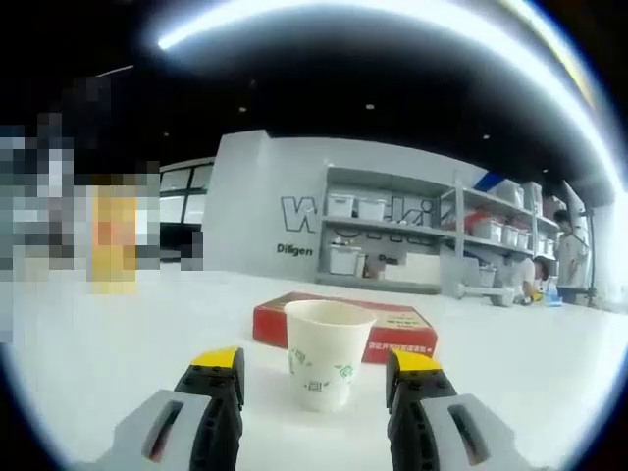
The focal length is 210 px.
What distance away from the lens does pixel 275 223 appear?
266.0cm

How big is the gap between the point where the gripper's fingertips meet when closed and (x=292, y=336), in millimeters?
29

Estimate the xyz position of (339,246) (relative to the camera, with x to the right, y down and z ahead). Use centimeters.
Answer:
(21.6, -8.0, 196.7)

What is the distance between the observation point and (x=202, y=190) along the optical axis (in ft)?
10.960

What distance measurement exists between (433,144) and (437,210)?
1.017 m

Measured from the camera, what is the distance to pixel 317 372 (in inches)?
5.07

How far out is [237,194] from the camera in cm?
260.0

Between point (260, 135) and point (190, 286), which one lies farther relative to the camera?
point (260, 135)

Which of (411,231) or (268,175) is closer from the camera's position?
(411,231)

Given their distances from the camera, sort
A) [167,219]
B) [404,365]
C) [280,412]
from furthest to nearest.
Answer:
[167,219] > [280,412] > [404,365]

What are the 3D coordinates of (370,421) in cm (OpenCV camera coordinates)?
(4.3, 13.1, 12.0)

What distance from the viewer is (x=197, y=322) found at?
10.97 inches

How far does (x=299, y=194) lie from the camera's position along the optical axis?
264.7 centimetres

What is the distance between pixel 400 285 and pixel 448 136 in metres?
2.187

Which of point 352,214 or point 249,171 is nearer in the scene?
point 352,214

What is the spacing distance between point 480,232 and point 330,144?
239.2 centimetres

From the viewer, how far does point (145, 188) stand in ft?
11.315

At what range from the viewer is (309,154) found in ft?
8.712

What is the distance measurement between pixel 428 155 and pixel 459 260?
1903 millimetres

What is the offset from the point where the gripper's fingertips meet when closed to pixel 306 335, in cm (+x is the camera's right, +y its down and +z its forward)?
(-1.8, -0.3, 0.1)

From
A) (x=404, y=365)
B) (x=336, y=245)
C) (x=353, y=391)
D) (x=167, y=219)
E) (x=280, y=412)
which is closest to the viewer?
(x=404, y=365)

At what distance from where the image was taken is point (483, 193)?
1.833 meters

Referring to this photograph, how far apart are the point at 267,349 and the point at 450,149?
3.419 metres

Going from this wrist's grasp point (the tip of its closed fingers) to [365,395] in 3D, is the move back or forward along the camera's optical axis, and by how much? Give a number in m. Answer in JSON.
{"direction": "forward", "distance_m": 0.030}

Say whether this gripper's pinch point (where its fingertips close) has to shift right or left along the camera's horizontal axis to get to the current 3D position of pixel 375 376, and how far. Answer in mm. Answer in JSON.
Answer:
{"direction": "right", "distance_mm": 54}

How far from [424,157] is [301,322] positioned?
3.258 metres

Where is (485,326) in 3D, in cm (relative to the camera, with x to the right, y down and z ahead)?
(40.5, 17.0, 35.3)
